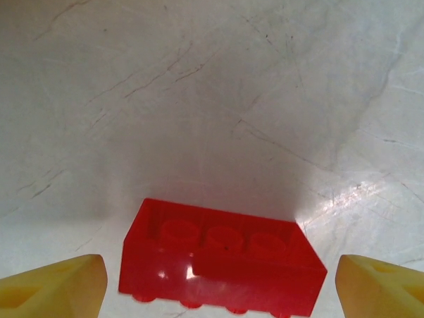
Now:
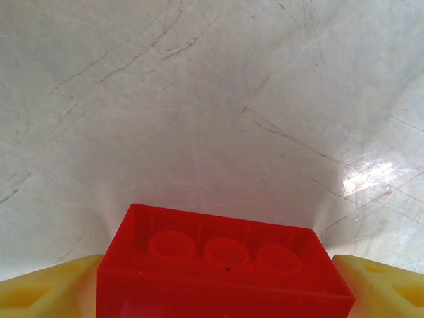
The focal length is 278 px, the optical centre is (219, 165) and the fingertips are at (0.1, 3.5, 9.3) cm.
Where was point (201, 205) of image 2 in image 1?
[202, 200]
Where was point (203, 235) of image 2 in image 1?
[205, 224]
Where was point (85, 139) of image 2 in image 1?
[110, 142]
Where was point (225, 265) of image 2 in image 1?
[223, 246]
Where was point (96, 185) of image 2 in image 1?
[115, 182]
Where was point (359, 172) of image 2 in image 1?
[334, 174]
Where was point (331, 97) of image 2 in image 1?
[309, 112]
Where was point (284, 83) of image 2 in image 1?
[271, 100]
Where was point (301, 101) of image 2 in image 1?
[285, 115]
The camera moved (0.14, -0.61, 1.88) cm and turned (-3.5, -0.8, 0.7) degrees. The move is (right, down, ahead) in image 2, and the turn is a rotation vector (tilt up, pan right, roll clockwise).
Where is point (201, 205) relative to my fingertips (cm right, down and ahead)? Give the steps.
Same point in image 1: (202, 200)
Lens distortion: small
Without the rotation = (202, 200) rotated by (3.5, 0.8, -0.7) degrees = (206, 183)
Parallax in y = 183 − 205 = -22 px
Pixels from centre = 183 − 165 = 18 px
Depth = (focal length × move down − pixels from centre × move ahead) ÷ parallax = (278 × (-0.61) − 18 × 1.88) ÷ (-22) = (-169.58 − 33.84) ÷ (-22) = -203.42 ÷ (-22) = 9.2 cm
Right of the camera = (x − centre x) × depth ÷ focal length = (201 − 219) × 9.2 ÷ 278 = -0.6 cm
Down from the camera = (y − centre y) × depth ÷ focal length = (205 − 165) × 9.2 ÷ 278 = 1.3 cm
From the fingertips = (right, down, depth) − fingertips = (-0.6, 1.3, 9.2) − (0.1, 3.5, 9.3) = (-0.7, -2.2, -0.1) cm
Between the fingers? no
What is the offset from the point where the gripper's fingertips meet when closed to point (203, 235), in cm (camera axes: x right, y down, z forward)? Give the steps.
Same point in image 1: (205, 224)
Lens distortion: small
Without the rotation = (205, 224) rotated by (3.5, 0.8, -0.7) degrees = (210, 207)
Parallax in y = 207 − 235 = -28 px
Pixels from centre = 207 − 165 = 42 px
Depth = (focal length × move down − pixels from centre × move ahead) ÷ parallax = (278 × (-0.61) − 42 × 1.88) ÷ (-28) = (-169.58 − 78.96) ÷ (-28) = -248.54 ÷ (-28) = 8.9 cm
Right of the camera = (x − centre x) × depth ÷ focal length = (203 − 219) × 8.9 ÷ 278 = -0.5 cm
Down from the camera = (y − centre y) × depth ÷ focal length = (235 − 165) × 8.9 ÷ 278 = 2.2 cm
From the fingertips = (right, down, depth) − fingertips = (-0.5, 2.2, 8.9) − (0.1, 3.5, 9.3) = (-0.6, -1.3, -0.4) cm
Between the fingers? maybe
